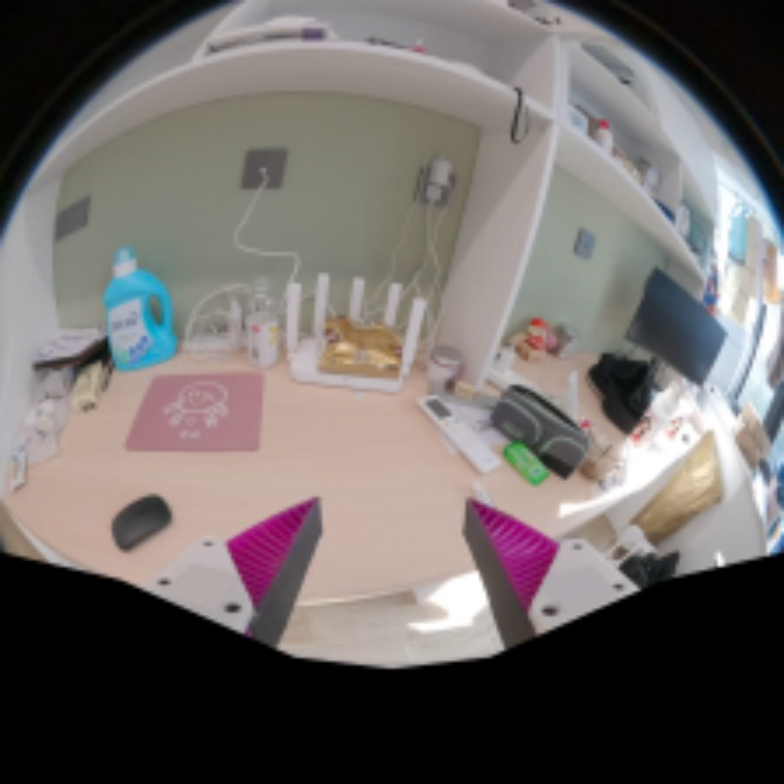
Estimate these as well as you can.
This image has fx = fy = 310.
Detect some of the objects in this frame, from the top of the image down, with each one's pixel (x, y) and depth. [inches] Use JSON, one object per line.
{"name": "clear plastic bottle", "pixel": [264, 330], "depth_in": 21.4}
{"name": "gold packet", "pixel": [372, 351], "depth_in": 22.6}
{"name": "white wifi router", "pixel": [306, 355], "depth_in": 24.0}
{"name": "glass jar", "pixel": [442, 365], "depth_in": 24.8}
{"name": "pink mouse pad", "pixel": [180, 411], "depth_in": 17.9}
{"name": "white remote control", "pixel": [439, 411], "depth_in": 22.2}
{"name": "dark gray pouch", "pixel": [526, 418], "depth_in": 20.0}
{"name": "green packet", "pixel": [519, 456], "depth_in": 19.8}

